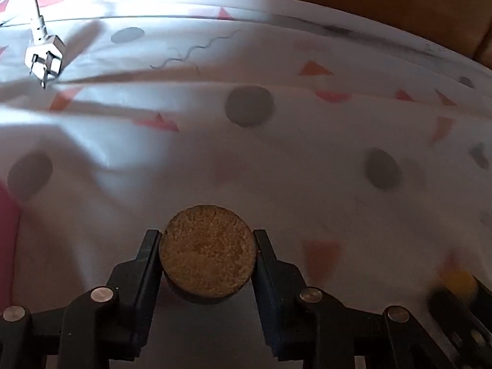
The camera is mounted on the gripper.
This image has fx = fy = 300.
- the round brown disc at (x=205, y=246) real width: 3.3 centimetres
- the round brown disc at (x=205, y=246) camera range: 9.9 centimetres
